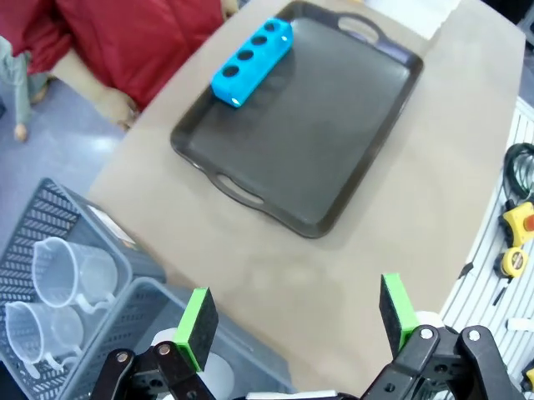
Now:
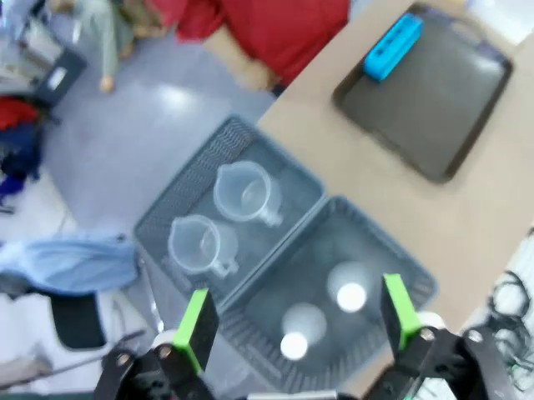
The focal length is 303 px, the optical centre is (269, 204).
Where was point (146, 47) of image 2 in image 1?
[58, 90]
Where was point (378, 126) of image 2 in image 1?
[231, 169]
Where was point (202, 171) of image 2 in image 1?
[33, 245]
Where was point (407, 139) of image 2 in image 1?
[270, 183]
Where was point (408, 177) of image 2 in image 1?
[273, 233]
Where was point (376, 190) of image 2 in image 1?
[231, 255]
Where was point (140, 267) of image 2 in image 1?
hidden
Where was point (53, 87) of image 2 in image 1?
out of view
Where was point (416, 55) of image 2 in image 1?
[288, 69]
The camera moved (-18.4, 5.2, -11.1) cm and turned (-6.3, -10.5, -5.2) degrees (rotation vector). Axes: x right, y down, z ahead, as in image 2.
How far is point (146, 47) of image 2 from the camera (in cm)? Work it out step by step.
Match in image 1: (58, 90)
Lens distortion: too large to triangulate
Depth: about 195.5 cm
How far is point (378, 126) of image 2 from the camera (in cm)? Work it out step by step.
Match in image 1: (231, 169)
Lens distortion: too large to triangulate
Depth: about 56.4 cm
